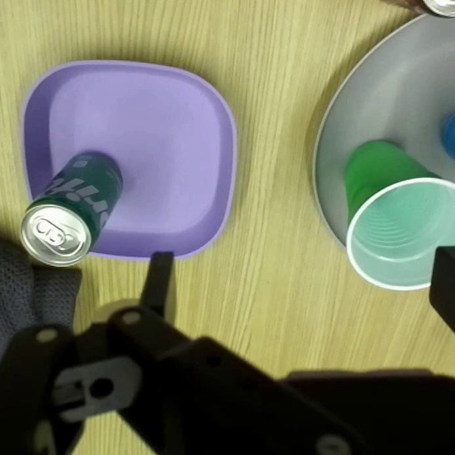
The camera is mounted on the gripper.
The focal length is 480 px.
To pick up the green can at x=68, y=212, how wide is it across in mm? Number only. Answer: 51
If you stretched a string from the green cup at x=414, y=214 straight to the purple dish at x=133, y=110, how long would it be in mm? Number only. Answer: 258
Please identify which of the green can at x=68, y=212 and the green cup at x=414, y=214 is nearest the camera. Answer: green can
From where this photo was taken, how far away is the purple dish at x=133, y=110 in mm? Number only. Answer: 418
